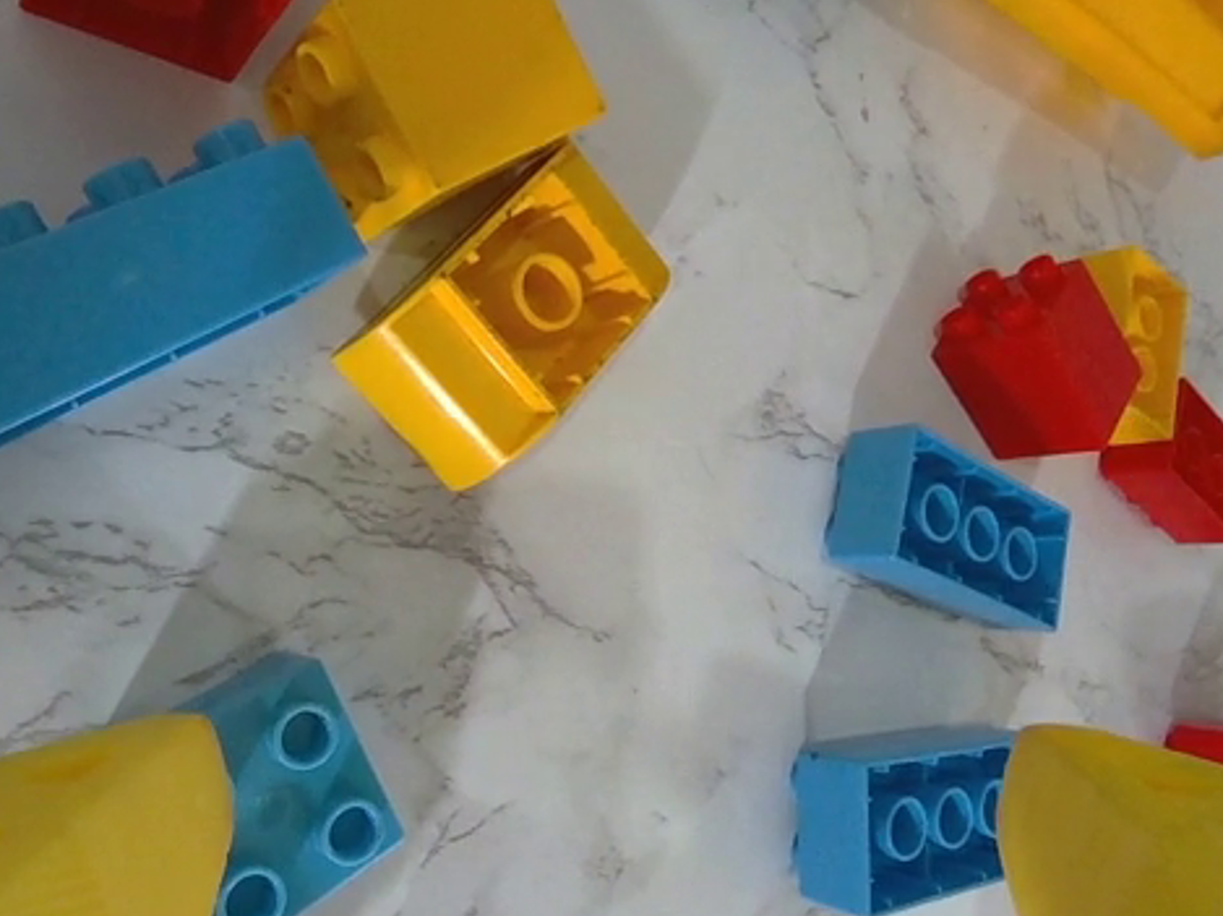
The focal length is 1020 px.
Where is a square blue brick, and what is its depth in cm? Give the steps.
Pixel: (295, 799)
Endpoints: (200, 694), (312, 906)
Size in the image = sqrt((312 - 200)^2 + (906 - 694)^2) = 240 px
Real size ≈ 3.4 cm
Distance = focal length * real size / size in the image = 1020 * 3.4 / 240 = 14.4 cm
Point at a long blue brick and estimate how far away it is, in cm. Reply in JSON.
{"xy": [87, 304], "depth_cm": 12.4}
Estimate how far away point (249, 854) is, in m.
0.140
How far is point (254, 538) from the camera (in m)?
0.164
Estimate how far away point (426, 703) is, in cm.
17.9
